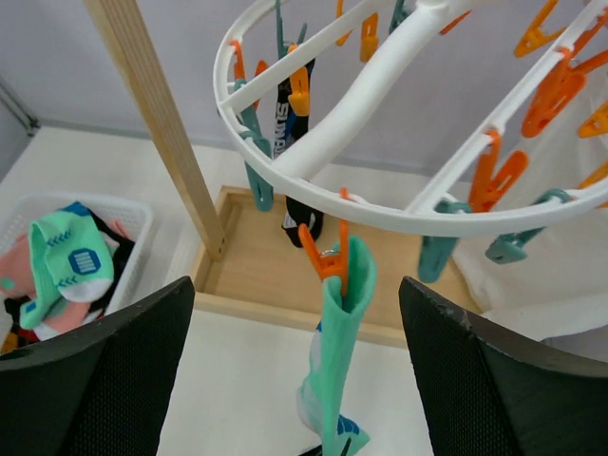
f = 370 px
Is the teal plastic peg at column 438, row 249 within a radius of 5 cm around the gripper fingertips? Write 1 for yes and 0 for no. 0
